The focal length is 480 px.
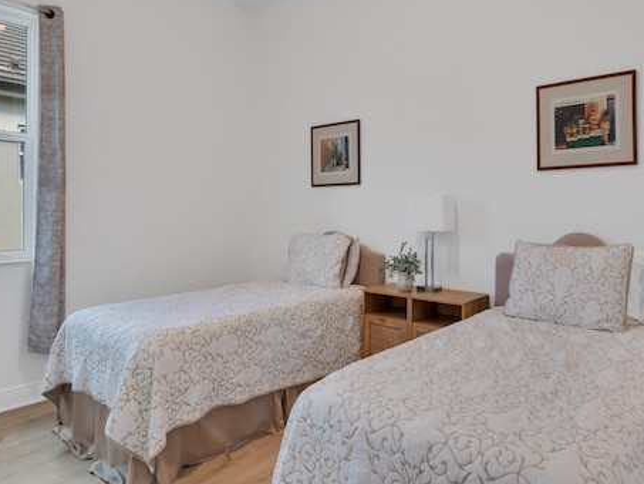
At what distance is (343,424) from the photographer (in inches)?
53.9

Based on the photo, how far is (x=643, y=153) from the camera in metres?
2.30

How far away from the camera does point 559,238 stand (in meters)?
2.57

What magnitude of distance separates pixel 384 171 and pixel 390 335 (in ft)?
3.77

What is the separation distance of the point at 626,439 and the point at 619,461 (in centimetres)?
11

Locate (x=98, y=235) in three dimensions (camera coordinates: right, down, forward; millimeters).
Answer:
(-1508, -53, 3348)

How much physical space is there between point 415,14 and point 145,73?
1.99m

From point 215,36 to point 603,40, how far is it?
2.90 meters

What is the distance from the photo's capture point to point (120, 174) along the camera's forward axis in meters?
3.43

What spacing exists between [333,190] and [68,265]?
187 cm

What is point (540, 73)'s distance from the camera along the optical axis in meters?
2.60

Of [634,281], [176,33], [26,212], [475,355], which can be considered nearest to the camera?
[475,355]

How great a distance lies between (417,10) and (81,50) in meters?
2.25

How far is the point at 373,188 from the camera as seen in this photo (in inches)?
136

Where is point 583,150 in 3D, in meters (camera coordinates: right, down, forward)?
(1.41, -0.50, 2.48)

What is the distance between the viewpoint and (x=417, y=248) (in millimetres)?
3216

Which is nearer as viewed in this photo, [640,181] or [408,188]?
[640,181]

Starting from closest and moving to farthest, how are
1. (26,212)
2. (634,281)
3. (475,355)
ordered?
1. (475,355)
2. (634,281)
3. (26,212)

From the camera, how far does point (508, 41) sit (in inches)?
107

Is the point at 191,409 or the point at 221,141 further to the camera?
the point at 221,141

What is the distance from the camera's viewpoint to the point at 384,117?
3338 mm

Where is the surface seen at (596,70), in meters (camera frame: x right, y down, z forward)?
(1.46, -0.91, 2.41)

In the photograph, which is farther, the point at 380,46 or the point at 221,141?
the point at 221,141
